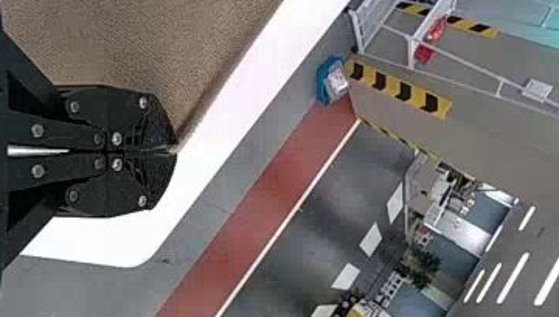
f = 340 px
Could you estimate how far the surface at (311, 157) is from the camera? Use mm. I'd say 2826 mm.
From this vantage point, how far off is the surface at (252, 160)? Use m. 2.170 m from the camera.
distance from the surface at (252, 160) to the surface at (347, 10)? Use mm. Close to 1124 mm.
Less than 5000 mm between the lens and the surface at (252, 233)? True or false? true
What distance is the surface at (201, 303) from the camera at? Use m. 2.638 m or so.
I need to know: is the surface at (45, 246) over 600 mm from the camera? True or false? false
